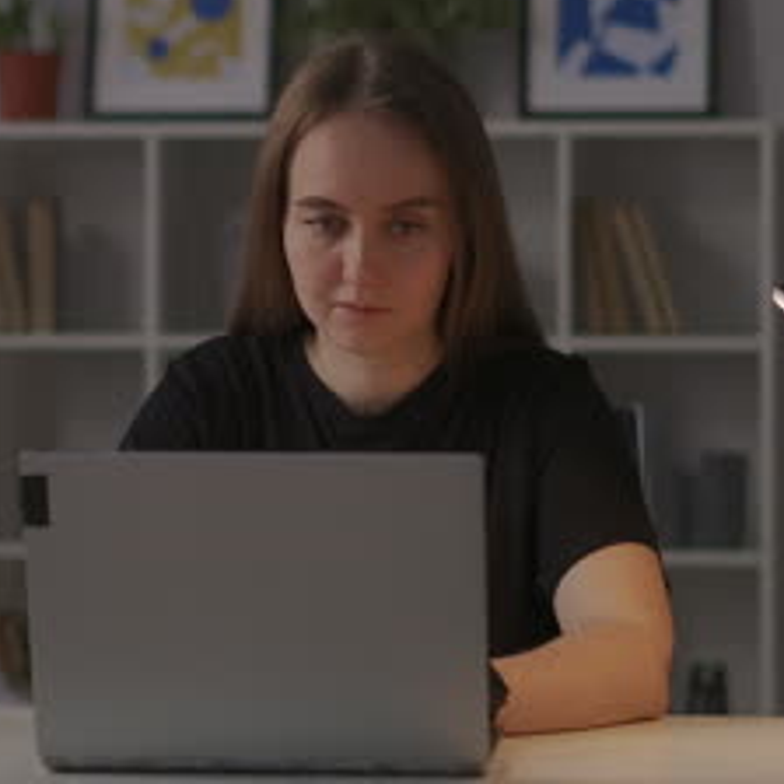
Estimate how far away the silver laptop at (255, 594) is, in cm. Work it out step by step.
Edge pixels: (29, 611), (486, 611)
Physical size ≈ 31.7 cm
Size in pixels = 486 - 29 = 457 px
Focal length ≈ 2530 px
Depth = focal length * physical size / size in pixels = 2530 * 31.7 / 457 = 175.5 cm
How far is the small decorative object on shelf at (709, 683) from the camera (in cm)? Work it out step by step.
Edge pixels: (706, 660), (706, 715)
Physical size ≈ 10.2 cm
Size in pixels = 715 - 660 = 55 px
Depth = focal length * physical size / size in pixels = 2530 * 10.2 / 55 = 469.2 cm
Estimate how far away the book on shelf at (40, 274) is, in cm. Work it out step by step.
Edge pixels: (41, 198), (41, 333)
Physical size ≈ 25.3 cm
Size in pixels = 333 - 198 = 135 px
Depth = focal length * physical size / size in pixels = 2530 * 25.3 / 135 = 474.1 cm
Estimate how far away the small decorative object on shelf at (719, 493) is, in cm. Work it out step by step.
Edge pixels: (718, 449), (719, 548)
Physical size ≈ 18.3 cm
Size in pixels = sqrt((719 - 718)^2 + (548 - 449)^2) = 99 px
Depth = focal length * physical size / size in pixels = 2530 * 18.3 / 99 = 467.7 cm
